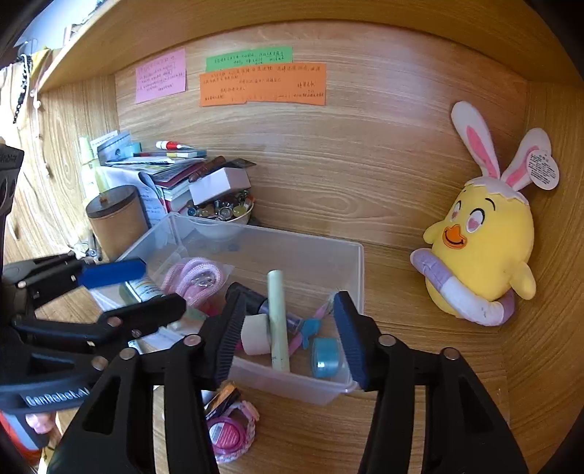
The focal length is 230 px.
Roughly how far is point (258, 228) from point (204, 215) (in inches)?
4.35

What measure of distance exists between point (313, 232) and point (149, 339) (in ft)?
0.983

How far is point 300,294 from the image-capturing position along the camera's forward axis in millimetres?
276

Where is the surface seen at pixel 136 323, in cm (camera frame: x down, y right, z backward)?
(4.1, -7.6, -8.9)

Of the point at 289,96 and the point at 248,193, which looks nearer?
the point at 289,96

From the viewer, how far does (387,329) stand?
232 mm

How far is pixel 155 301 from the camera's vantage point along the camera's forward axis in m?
0.105

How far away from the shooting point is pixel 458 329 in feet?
0.710

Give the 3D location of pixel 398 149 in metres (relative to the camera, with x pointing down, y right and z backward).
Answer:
(-0.129, 0.155, -0.270)

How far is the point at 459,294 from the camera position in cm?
17.4

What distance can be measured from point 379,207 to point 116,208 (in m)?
0.385

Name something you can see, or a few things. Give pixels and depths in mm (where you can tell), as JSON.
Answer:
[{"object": "clear plastic bin", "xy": [356, 263]}, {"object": "blue tape roll", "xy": [325, 357], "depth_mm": 173}, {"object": "pale green stick", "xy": [277, 321], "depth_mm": 195}, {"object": "yellow plush chick", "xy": [482, 255]}]

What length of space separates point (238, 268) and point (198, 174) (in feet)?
0.480

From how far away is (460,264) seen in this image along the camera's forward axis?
190 mm

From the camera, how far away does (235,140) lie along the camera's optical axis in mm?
337

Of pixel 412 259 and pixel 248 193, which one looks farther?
pixel 248 193

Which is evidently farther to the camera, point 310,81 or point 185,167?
point 185,167

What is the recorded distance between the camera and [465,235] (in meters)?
0.192
